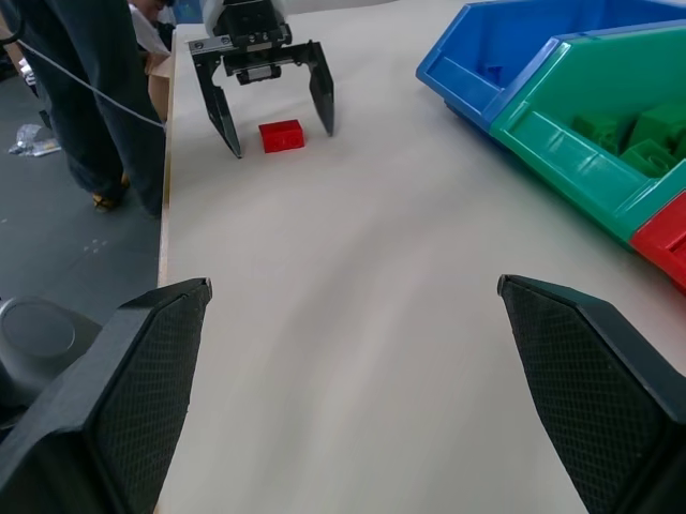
I want to know how far pixel (x=341, y=245) is from the camera. Answer in a sentence.
The z-distance from the camera to pixel (x=341, y=245) is 10.2 inches.

When you look at this photo, can you tell me which of the two, pixel (x=556, y=28) or pixel (x=336, y=357), is positioned farther away from the camera that took it? Answer in a sentence.
In terms of distance to the camera, between pixel (x=556, y=28) and pixel (x=336, y=357) the larger belongs to pixel (x=556, y=28).

From this vantage point, how far off is pixel (x=399, y=448)? Answer in a sentence.
From where the picture was taken, pixel (x=399, y=448) is about 6.5 inches away.

Could you check if pixel (x=558, y=169) is closer to the camera than 4 inches? Yes or no?
No

